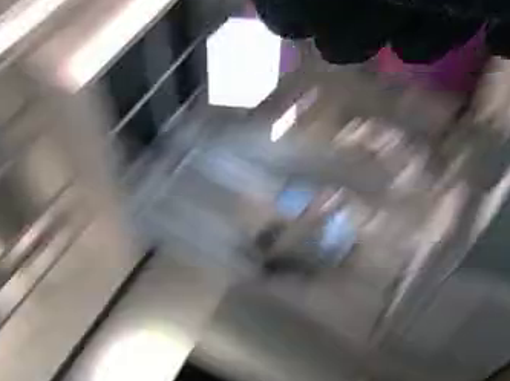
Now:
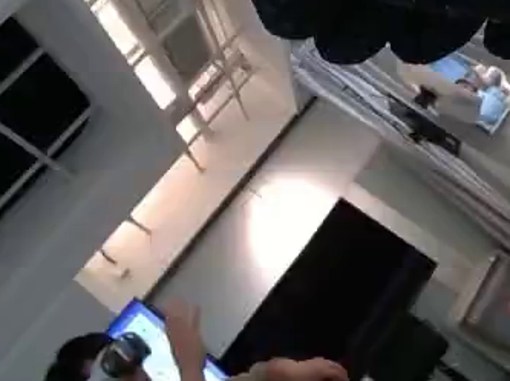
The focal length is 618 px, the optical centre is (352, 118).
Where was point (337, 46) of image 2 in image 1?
on the gripper
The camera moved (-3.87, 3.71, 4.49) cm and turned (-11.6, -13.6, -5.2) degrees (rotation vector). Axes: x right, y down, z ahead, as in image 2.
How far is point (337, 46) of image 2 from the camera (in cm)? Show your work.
In image 1: it moves with the camera, so can't triangulate
Estimated depth: about 12.3 cm
